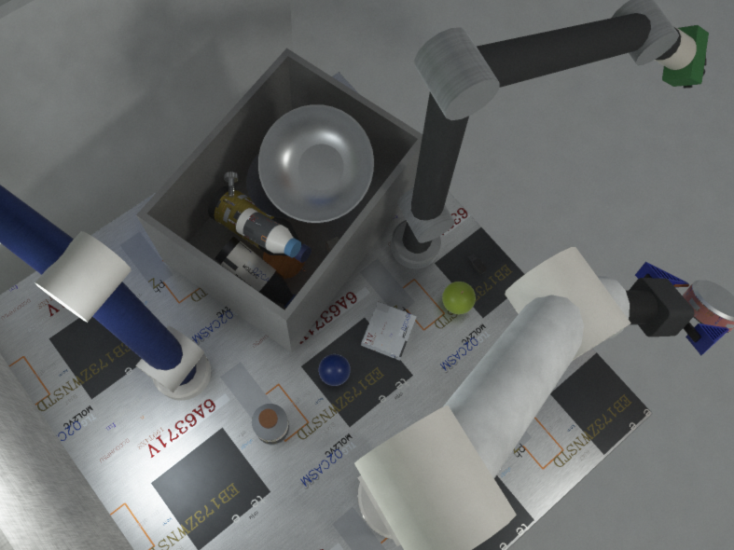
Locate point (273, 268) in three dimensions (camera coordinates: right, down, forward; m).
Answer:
(-0.167, -0.011, 1.293)

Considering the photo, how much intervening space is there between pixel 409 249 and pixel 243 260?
1.019 feet

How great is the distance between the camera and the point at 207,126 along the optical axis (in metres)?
1.707

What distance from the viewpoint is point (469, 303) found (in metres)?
1.326

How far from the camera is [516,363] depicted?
0.793 metres

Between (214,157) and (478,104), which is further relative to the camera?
(214,157)

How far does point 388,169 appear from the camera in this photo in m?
1.396

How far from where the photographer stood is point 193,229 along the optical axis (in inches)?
53.79

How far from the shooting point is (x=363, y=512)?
1.210 meters

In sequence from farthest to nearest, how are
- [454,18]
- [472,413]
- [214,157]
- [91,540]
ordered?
[454,18] → [214,157] → [91,540] → [472,413]

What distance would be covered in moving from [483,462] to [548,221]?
64.19 inches

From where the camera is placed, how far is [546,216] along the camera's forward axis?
7.304 ft

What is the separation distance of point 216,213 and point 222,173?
3.56 inches

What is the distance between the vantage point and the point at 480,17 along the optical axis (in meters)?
2.458

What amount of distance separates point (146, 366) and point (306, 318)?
274mm

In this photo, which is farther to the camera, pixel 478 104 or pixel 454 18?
pixel 454 18

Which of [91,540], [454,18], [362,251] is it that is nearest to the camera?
[91,540]

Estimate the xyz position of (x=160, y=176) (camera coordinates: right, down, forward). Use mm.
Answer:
(-496, -237, 1743)

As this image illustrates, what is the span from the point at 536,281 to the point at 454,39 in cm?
30.9

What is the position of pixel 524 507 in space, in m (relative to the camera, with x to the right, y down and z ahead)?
(0.274, 0.405, 1.260)

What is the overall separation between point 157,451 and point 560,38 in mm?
924

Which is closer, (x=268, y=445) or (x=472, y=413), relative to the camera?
(x=472, y=413)

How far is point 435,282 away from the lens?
138.7 centimetres
